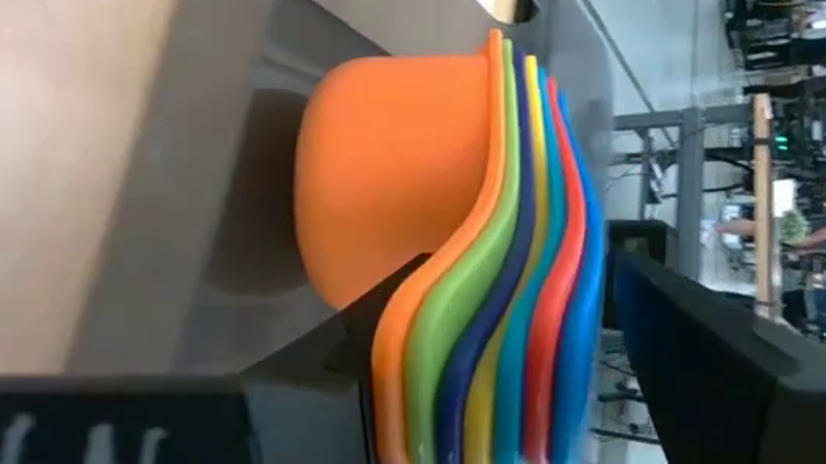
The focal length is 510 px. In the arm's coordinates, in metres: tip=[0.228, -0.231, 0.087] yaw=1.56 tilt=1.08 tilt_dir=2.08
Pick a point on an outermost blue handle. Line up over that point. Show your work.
Outermost blue handle: pixel (592, 294)
Spot straight below the gripper: (254, 259)
Error right in the image ≈ -0.014 m, ignoring height (the point only appears right of the landing spot because of the viewpoint)
Error up in the image ≈ -0.002 m
Image right, in the arm's axes = (cos(yaw), sin(yaw)) = (cos(1.56), sin(1.56)) = (0.011, 1.000)
Image up, in the arm's axes = (-sin(yaw), cos(yaw)) = (-1.000, 0.011)
Move = error right * image right + error up * image up = -0.014 * (0.011, 1.000) + (-0.002) * (-1.000, 0.011) = (0.002, -0.014) m
New position = tip + move = (0.228, -0.231) + (0.002, -0.014) = (0.230, -0.245) m
Length of the move = sqrt(0.002^2 + (-0.014)^2) = 0.014 m
Lined up before the move (within 0.02 m)? 0.014 < 0.02, so yes
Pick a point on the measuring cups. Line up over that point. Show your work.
Measuring cups: pixel (398, 153)
Spot straight below the gripper: (254, 259)
Error right in the image ≈ -0.008 m, ignoring height (the point only appears right of the landing spot because of the viewpoint)
Error up in the image ≈ 0.027 m
Image right, in the arm's axes = (cos(yaw), sin(yaw)) = (cos(1.56), sin(1.56)) = (0.011, 1.000)
Image up, in the arm's axes = (-sin(yaw), cos(yaw)) = (-1.000, 0.011)
Move = error right * image right + error up * image up = -0.008 * (0.011, 1.000) + 0.027 * (-1.000, 0.011) = (-0.027, -0.008) m
New position = tip + move = (0.228, -0.231) + (-0.027, -0.008) = (0.201, -0.239) m
Length of the move = sqrt((-0.027)^2 + (-0.008)^2) = 0.028 m
Lined up before the move (within 0.02 m)? 0.028 >= 0.02, so no
